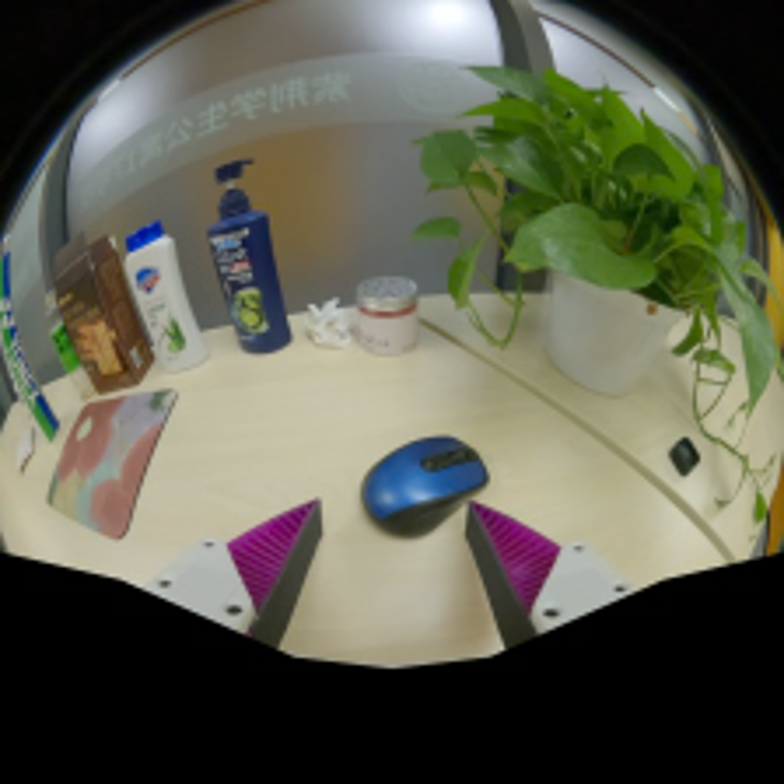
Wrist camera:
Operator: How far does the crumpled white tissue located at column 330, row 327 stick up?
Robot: Its top is 3.5cm up.
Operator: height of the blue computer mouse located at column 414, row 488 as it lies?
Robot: It's 3.4cm tall.
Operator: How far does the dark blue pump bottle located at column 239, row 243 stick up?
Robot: I'd say 19.0cm.
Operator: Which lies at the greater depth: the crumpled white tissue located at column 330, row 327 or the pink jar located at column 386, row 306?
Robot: The crumpled white tissue sits farther back.
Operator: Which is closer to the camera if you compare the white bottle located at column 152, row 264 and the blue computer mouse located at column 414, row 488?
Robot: The blue computer mouse is nearer the lens.
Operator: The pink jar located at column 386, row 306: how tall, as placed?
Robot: It's 7.1cm tall.
